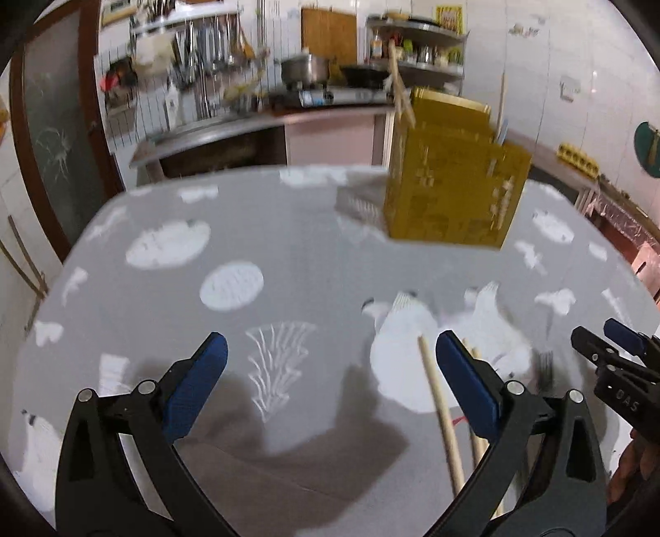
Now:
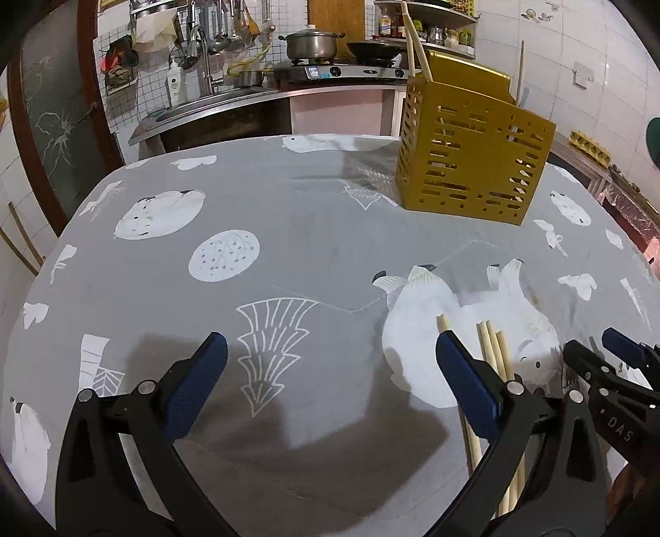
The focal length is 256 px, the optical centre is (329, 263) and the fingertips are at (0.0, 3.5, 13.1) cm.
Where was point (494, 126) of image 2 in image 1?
[472, 162]
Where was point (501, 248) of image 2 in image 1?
[480, 271]
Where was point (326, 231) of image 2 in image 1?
[321, 262]
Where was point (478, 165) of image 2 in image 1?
[458, 198]
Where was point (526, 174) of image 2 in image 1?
[504, 203]
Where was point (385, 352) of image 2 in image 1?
[373, 369]
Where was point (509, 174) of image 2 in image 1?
[488, 203]
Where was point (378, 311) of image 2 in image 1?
[366, 334]
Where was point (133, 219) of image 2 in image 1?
[143, 248]
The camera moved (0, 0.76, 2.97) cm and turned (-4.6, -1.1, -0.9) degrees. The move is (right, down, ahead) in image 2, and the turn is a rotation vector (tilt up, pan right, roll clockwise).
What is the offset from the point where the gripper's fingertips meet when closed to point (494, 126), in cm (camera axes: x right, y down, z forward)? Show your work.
In image 1: (472, 162)
Lens distortion: too large to triangulate
Depth: about 16.8 cm
Right of the camera: about 14.6 cm
Down from the camera: about -12.1 cm
Offset = (right, down, depth) - fingertips = (14.6, -12.1, 16.8) - (0.0, 3.5, 13.1) = (14.6, -15.6, 3.7) cm
Would closing now pinch that exact spot? no
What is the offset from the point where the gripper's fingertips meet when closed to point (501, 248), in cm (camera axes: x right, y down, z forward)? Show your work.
In image 1: (480, 271)
Lens distortion: too large to triangulate
Depth: about 20.4 cm
Right of the camera: about 16.4 cm
Down from the camera: about -1.4 cm
Offset = (right, down, depth) - fingertips = (16.4, -1.4, 20.4) - (0.0, 3.5, 13.1) = (16.4, -4.9, 7.3) cm
Would closing now pinch that exact spot? no
